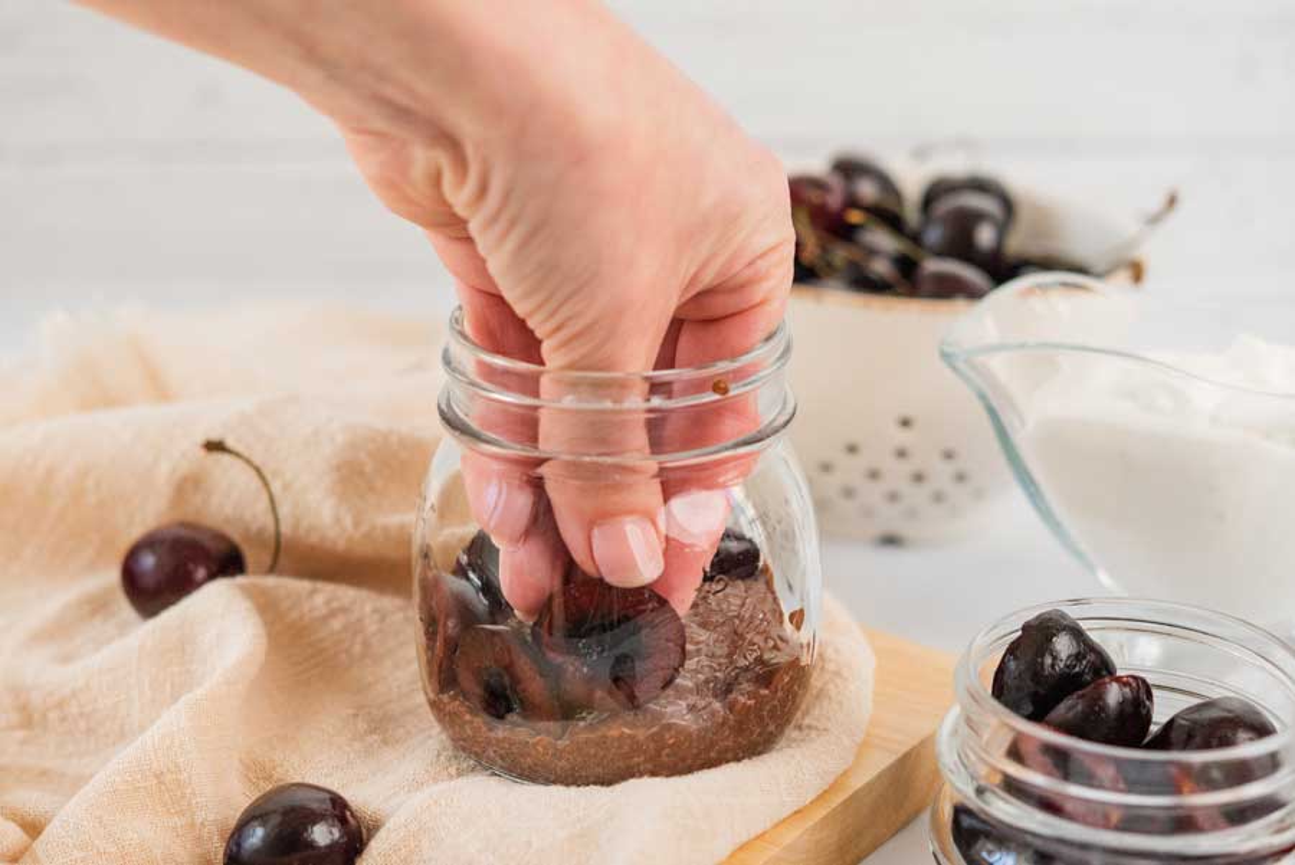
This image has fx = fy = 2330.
I'd like the distance from the camera to the sliced cherry located at (610, 642). Use inches.
17.6
Next: pixel (1101, 232) or the jar rim located at (618, 405), which is closer to the camera?
jar rim located at (618, 405)
What is the distance between the camera and pixel (1051, 435), in inches?
21.9
Does the camera see pixel (186, 654) from a shorter distance than the glass mason jar located at (586, 632)? Write 1 for yes and 0 for no.
0
When you look at this photo, can you tell me which of the two, the chocolate chia pudding or the bowl of cherries located at (898, 324), is positioned farther away from the camera that took it?
bowl of cherries
I'm trying to tell which is farther from the camera, the dark red cherry located at (187, 553) or pixel (646, 200).
dark red cherry located at (187, 553)
